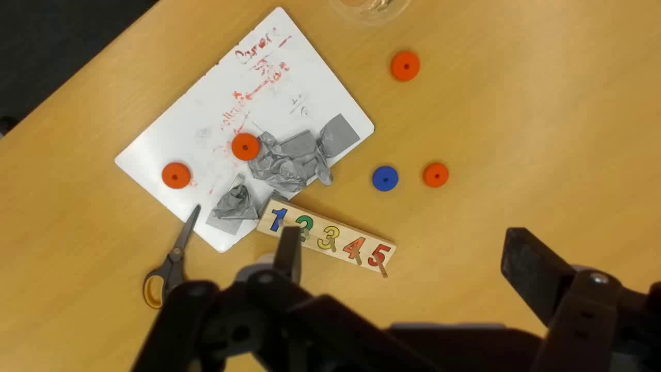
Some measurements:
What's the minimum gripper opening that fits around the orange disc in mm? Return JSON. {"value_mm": 38}
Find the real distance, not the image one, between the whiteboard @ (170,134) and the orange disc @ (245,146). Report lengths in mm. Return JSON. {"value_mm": 99}
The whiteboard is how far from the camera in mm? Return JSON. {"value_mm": 509}
